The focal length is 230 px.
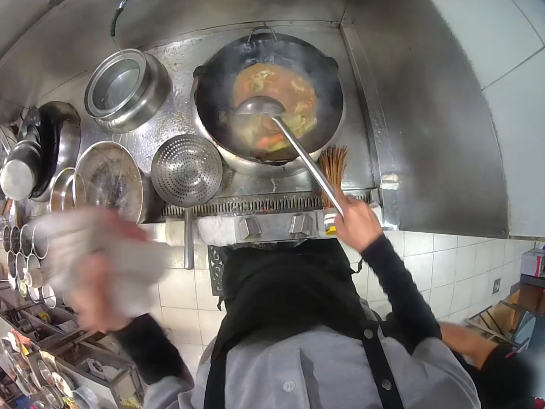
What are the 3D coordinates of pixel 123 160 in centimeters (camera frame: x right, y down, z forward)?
(-44.1, -13.5, 58.1)

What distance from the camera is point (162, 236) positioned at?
76.5 cm

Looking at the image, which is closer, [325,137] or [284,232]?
[325,137]

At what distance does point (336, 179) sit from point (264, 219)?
0.852ft

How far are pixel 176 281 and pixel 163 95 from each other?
4.106ft

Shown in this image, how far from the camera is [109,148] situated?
1.832ft

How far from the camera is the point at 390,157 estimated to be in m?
0.741

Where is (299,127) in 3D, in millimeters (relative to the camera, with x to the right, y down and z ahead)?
(86, -240, 700)

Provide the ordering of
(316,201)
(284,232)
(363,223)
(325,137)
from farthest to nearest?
1. (316,201)
2. (284,232)
3. (325,137)
4. (363,223)

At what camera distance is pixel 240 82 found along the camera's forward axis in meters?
0.707

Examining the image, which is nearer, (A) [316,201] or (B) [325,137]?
(B) [325,137]

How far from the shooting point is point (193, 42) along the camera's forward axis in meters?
0.829

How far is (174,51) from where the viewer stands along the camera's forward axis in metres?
0.828

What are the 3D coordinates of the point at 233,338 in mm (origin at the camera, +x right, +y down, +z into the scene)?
(-51, 183, 277)

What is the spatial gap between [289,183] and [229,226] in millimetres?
304

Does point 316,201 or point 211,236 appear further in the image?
point 316,201

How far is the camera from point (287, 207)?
81.1 centimetres

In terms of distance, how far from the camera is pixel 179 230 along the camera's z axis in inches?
28.56

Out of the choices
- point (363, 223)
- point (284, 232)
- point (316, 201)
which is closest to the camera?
point (363, 223)

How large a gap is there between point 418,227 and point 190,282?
1.442 m

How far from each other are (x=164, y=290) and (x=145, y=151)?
1.148 m

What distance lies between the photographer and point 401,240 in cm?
155.4

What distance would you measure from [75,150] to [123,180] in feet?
1.841
